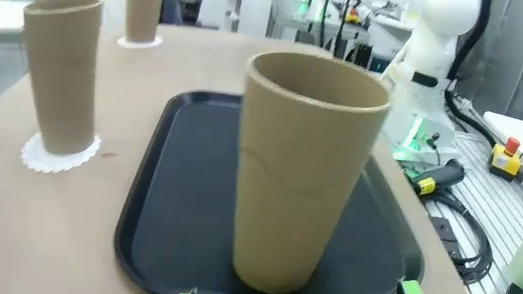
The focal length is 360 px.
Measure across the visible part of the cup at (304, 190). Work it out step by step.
True size ≈ 16.7 cm
Edges: (292, 292), (321, 56)
Size in pixels = √((321 - 292)² + (292 - 56)²) = 238 px
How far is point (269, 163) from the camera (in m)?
0.185
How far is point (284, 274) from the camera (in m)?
0.241
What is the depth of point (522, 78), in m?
2.424
